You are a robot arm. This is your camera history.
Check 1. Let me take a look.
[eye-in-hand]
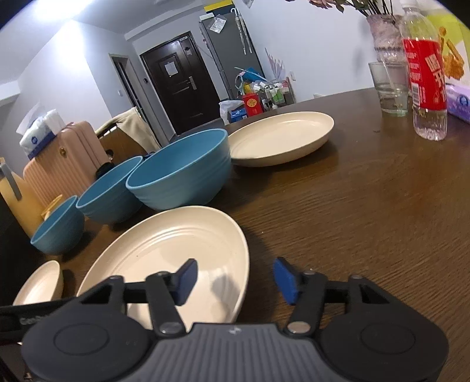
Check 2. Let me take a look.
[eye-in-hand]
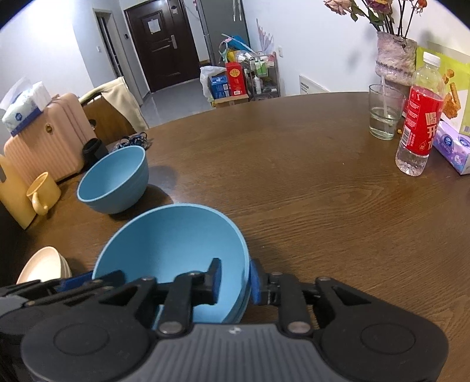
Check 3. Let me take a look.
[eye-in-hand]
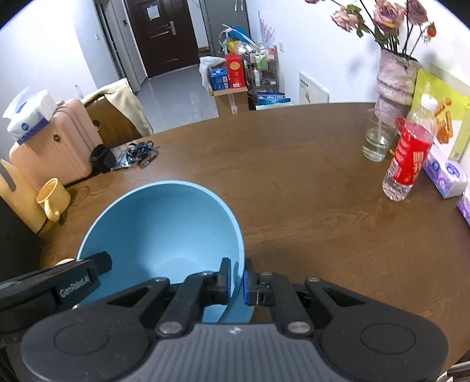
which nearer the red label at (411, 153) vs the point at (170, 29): the red label at (411, 153)
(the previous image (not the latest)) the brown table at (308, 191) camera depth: 32.2 centimeters
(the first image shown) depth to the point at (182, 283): 9.7 centimeters
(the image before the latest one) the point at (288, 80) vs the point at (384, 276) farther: the point at (288, 80)
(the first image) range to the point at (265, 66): 230.6 centimeters
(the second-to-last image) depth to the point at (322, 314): 7.2 centimeters
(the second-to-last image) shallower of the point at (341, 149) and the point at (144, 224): the point at (144, 224)
